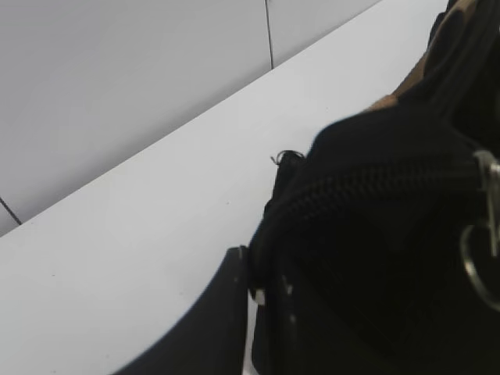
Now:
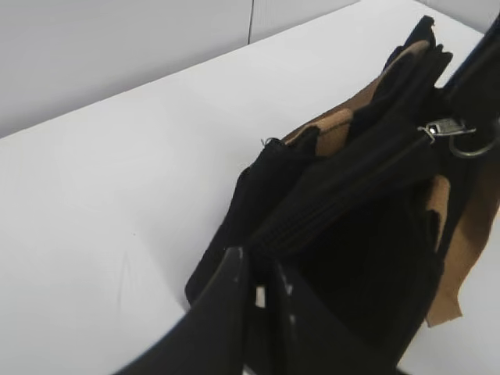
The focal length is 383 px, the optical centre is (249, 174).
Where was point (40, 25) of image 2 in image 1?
[50, 103]
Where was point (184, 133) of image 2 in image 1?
[220, 177]
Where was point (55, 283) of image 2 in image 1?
out of view
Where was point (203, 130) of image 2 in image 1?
[239, 169]
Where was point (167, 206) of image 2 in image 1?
[215, 263]
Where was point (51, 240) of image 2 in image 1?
[94, 330]
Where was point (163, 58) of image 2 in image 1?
[184, 107]
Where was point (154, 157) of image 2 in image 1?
[191, 211]
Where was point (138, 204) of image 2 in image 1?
[182, 267]
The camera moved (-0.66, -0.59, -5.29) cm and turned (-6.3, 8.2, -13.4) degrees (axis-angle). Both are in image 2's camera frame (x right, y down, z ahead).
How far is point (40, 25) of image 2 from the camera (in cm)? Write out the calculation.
Same point in image 1: (50, 103)
Lens distortion: small
Without the rotation = (50, 103) rotated by (6.3, -8.2, 13.4) degrees = (-3, -7)
Shift in x = -3 - 40 = -43 px
Pixels from centre = -3 - 249 = -252 px
Depth = (focal length * move right - pixels from centre * move ahead) / shift = (383 * (-0.66) - (-252) * (-5.29)) / (-43) = (-252.78 - 1333.08) / (-43) = -1585.86 / (-43) = 36.9 cm
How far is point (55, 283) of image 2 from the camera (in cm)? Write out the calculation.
Same point in image 1: out of view, so can't triangulate
Estimated depth ≈ 29.8 cm
